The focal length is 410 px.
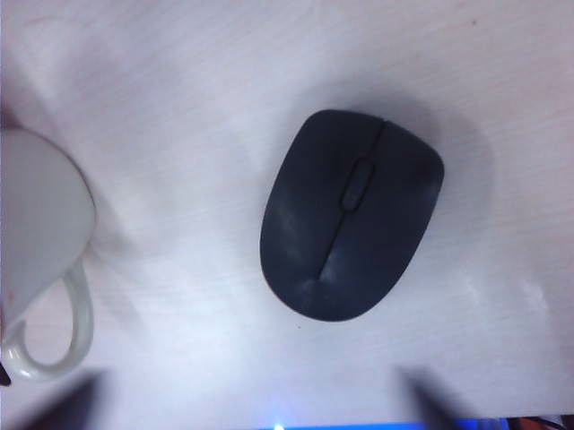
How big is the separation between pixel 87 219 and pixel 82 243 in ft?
0.043

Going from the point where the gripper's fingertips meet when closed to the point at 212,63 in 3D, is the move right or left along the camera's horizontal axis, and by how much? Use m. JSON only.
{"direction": "left", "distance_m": 0.025}

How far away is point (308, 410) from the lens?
26.0cm

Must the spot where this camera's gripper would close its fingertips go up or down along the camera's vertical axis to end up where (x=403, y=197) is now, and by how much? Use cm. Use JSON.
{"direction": "up", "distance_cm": 4.3}

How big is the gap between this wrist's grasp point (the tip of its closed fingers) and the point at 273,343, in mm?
151

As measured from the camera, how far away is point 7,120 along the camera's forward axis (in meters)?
0.224

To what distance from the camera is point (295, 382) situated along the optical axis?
9.89 inches

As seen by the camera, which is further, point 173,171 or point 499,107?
point 173,171

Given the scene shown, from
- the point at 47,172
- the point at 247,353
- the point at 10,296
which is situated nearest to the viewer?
the point at 10,296

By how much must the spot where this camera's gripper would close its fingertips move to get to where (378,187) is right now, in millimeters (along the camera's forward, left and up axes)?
(55, -41, 47)

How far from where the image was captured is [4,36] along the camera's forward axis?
0.199 meters

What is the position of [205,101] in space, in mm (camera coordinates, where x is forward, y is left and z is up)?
(183, 39, 50)

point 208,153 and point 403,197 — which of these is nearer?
point 403,197

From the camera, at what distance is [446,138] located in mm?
159

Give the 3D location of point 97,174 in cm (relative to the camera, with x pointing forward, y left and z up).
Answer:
(22.2, 10.5, 2.1)

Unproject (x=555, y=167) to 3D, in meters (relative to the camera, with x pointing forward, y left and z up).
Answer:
(0.153, -0.098, 0.017)

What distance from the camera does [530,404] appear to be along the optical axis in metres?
0.206

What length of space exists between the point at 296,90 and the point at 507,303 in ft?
0.433

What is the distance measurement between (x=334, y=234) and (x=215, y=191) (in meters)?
0.075

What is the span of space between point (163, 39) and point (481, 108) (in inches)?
5.19

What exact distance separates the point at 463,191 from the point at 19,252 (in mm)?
185

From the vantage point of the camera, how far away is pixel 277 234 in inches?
6.56

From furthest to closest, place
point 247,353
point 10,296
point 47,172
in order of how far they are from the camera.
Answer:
point 247,353, point 47,172, point 10,296

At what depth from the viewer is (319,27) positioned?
0.155 meters

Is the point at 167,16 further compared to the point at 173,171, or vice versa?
the point at 173,171

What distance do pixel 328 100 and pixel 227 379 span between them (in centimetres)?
19.6

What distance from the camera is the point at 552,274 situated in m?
0.172
